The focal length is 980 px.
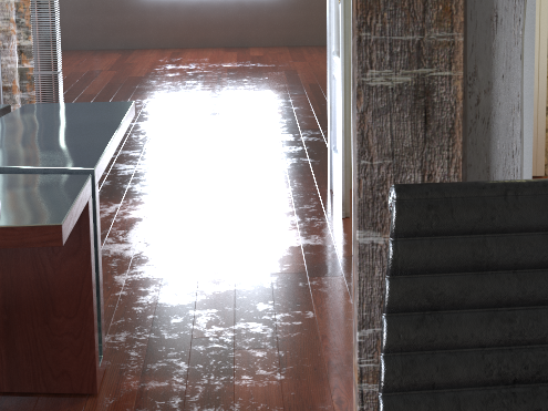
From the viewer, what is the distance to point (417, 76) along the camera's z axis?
5.19ft

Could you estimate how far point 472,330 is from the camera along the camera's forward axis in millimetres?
1361

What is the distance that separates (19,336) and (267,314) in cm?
93

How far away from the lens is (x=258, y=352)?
10.9 ft

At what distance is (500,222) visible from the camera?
1344mm

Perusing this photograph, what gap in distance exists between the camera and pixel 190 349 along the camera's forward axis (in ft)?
11.0

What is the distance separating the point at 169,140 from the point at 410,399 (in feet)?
17.2

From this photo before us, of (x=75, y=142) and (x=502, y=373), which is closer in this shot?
(x=502, y=373)

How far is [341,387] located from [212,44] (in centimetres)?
860

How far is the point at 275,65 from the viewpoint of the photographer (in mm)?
9722

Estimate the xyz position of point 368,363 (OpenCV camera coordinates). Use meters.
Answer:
(0.16, 0.27, 1.72)

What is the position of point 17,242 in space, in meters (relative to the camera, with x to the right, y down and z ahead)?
(-0.62, 0.08, 2.49)

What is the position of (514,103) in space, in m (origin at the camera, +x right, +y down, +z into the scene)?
(0.41, -0.17, 1.64)

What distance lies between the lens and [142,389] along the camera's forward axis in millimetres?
3098

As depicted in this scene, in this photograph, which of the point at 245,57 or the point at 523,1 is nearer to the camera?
the point at 523,1

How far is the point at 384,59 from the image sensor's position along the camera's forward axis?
1.57 meters

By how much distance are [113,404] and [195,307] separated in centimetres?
75

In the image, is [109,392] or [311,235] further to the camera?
[311,235]

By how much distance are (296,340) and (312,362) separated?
18cm

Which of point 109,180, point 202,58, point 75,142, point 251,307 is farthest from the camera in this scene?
point 202,58

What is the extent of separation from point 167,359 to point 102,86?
5.67 meters

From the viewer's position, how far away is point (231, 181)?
17.8 ft

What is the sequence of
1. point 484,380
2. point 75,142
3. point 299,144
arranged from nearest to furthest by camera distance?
point 484,380, point 75,142, point 299,144
